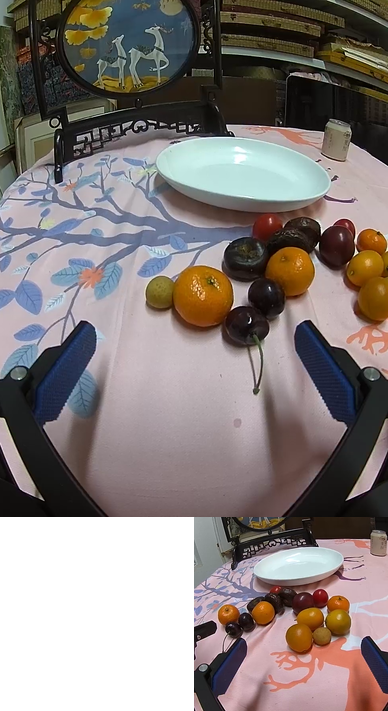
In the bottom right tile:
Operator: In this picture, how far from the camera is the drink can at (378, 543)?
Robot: I'd say 401 mm.
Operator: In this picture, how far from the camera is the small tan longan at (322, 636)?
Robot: I'd say 176 mm.
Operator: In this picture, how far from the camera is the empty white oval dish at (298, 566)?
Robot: I'd say 412 mm.
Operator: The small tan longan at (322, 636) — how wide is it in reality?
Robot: 25 mm or so.
